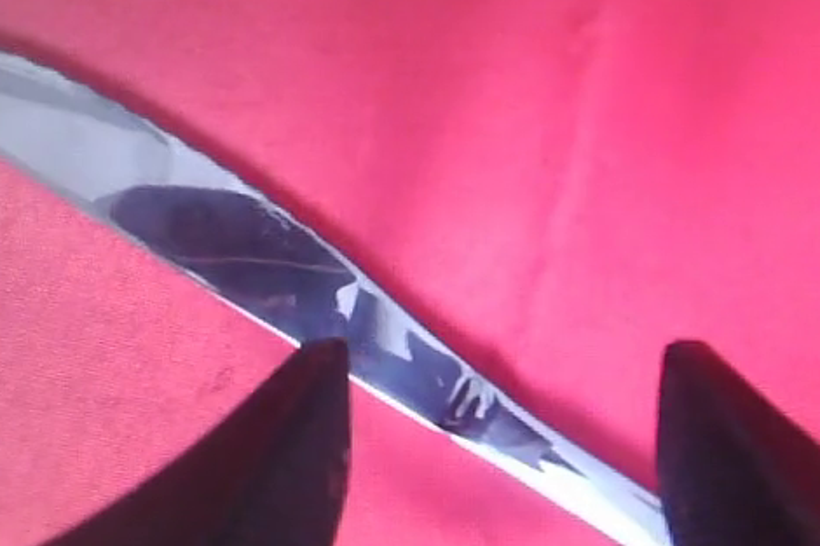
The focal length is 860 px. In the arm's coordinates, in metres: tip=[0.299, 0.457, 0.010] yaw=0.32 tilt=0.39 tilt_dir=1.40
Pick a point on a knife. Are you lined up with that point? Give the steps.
Knife: pixel (114, 163)
Where the gripper would land: (477, 359)
Error right in the image ≈ -0.058 m
Error up in the image ≈ 0.033 m
Image right, in the arm's axes = (cos(yaw), sin(yaw)) = (cos(0.32), sin(0.32)) = (0.949, 0.315)
Image up, in the arm's axes = (-sin(yaw), cos(yaw)) = (-0.315, 0.949)
Move = error right × image right + error up × image up = -0.058 × (0.949, 0.315) + 0.033 × (-0.315, 0.949) = (-0.065, 0.013) m
Goal = tip + move = (0.299, 0.457) + (-0.065, 0.013) = (0.234, 0.470) m
Distance to move = √((-0.065)² + 0.013²) = 0.066 m
Lined up (within 0.02 m)? 0.066 ≥ 0.02, so no
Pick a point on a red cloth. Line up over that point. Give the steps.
Red cloth: pixel (634, 65)
Where the gripper would land: (477, 359)
Error right in the image ≈ 0.028 m
Error up in the image ≈ 0.052 m
Image right, in the arm's axes = (cos(yaw), sin(yaw)) = (cos(0.32), sin(0.32)) = (0.949, 0.315)
Image up, in the arm's axes = (-sin(yaw), cos(yaw)) = (-0.315, 0.949)
Move = error right × image right + error up × image up = 0.028 × (0.949, 0.315) + 0.052 × (-0.315, 0.949) = (0.010, 0.058) m
Goal = tip + move = (0.299, 0.457) + (0.010, 0.058) = (0.309, 0.515) m
Distance to move = √(0.010² + 0.058²) = 0.059 m
Already lined up (within 0.02 m)? 0.059 ≥ 0.02, so no
